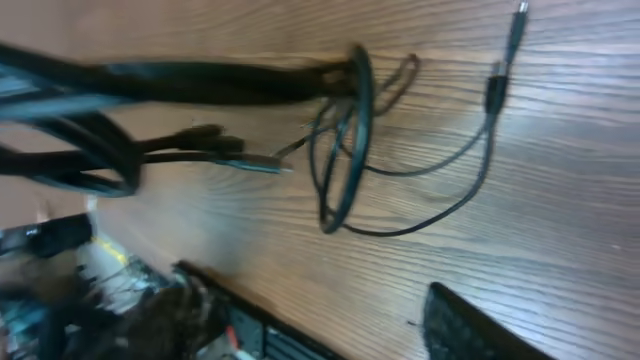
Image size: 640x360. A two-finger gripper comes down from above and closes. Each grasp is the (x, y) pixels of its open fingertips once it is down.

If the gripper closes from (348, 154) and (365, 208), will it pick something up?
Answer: No

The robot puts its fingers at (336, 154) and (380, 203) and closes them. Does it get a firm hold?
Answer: Yes

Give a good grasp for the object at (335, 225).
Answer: [[307, 128], [362, 200]]

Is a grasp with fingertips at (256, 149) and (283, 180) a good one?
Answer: No

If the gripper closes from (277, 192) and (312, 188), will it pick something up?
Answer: No

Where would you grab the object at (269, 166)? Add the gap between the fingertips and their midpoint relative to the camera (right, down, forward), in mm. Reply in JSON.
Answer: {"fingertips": [[266, 178], [267, 149]], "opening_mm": 40, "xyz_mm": [-66, -19, 428]}

